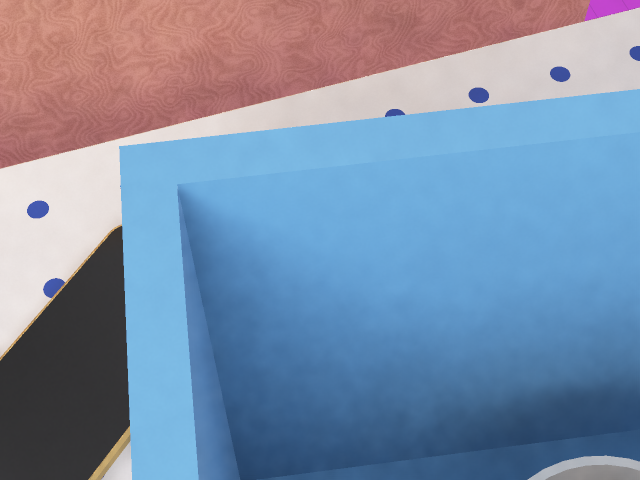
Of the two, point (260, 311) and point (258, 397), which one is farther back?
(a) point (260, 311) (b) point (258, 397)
b
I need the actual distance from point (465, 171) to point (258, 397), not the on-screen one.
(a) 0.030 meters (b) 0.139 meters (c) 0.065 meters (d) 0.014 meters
b
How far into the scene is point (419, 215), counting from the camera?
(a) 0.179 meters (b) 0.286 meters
b
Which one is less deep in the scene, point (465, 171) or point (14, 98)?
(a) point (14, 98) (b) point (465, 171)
b
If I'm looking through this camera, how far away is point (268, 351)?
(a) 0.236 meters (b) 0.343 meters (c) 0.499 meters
b
